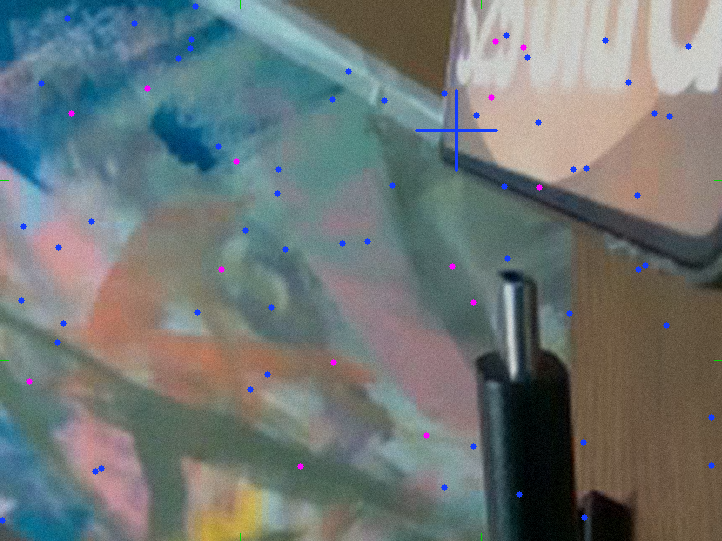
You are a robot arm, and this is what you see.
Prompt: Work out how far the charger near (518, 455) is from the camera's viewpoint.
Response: It's about 8.2 cm away.

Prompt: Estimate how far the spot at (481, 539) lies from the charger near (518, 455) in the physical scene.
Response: 111.8 cm or so.

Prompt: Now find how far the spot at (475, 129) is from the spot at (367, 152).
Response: Looks like 79.1 cm.

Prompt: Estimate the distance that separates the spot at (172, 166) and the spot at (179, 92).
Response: About 7.4 cm apart.

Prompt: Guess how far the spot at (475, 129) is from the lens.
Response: Approximately 10.2 cm.

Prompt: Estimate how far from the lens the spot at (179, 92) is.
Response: Approximately 89.0 cm.

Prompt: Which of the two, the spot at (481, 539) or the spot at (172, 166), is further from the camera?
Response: The spot at (481, 539), I'd say.

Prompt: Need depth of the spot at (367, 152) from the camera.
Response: Somewhere near 88.9 cm.

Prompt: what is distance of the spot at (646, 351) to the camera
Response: It's about 59.6 cm away.

